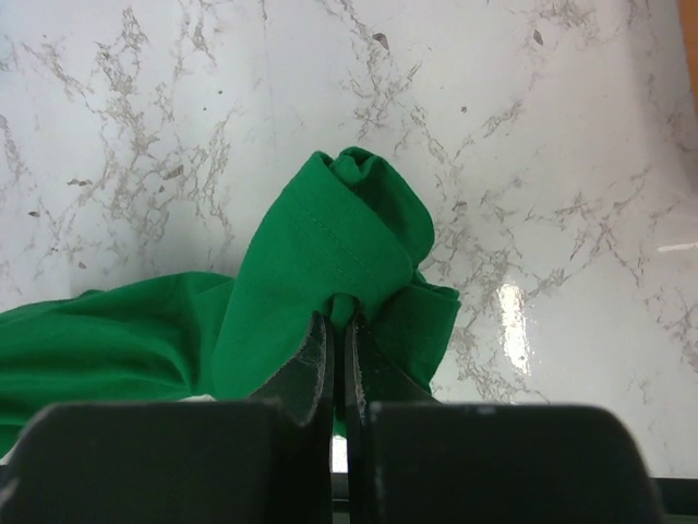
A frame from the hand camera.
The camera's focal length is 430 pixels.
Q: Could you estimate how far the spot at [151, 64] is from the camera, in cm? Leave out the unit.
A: 43.7
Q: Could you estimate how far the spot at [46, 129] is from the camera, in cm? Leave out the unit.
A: 47.0
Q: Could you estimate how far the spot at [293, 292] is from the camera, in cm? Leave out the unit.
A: 16.4
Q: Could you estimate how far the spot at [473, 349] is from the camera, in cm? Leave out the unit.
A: 35.9
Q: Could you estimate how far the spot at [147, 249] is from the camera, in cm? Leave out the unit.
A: 43.7
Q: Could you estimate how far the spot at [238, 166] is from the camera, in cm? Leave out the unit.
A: 41.2
